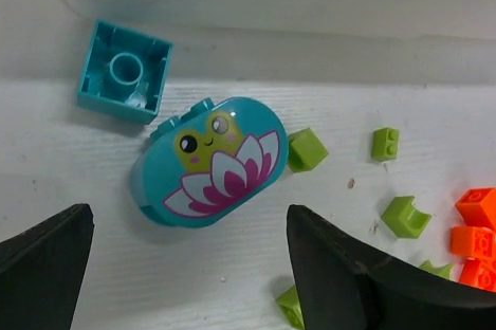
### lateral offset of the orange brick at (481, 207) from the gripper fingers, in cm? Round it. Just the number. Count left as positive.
-15

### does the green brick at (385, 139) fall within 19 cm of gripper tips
Yes.

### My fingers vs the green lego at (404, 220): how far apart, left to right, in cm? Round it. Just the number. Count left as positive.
-10

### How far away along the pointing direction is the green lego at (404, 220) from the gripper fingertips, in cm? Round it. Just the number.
3

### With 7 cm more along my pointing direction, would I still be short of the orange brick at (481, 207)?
No.

